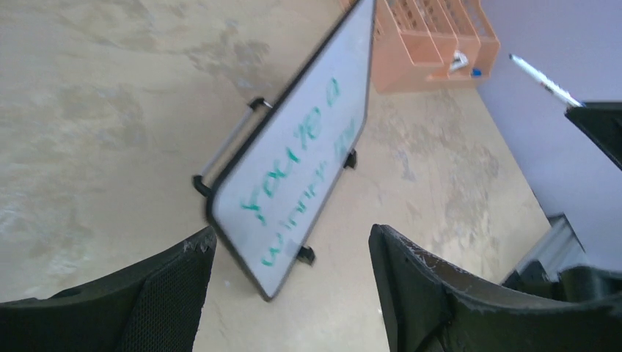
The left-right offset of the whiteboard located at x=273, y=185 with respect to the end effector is 1.0 inches left.
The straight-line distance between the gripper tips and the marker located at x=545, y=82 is 12.2 inches.
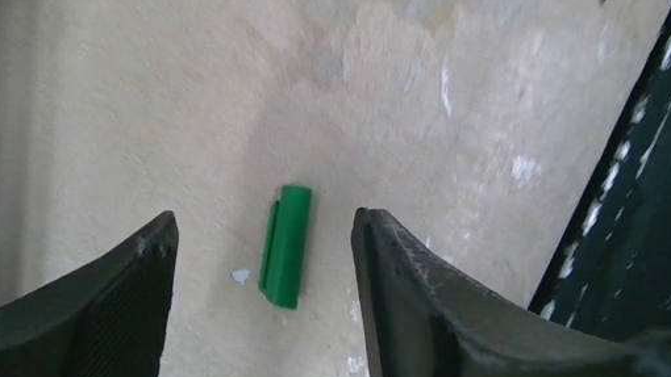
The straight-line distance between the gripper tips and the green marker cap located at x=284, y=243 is 1.9 inches.
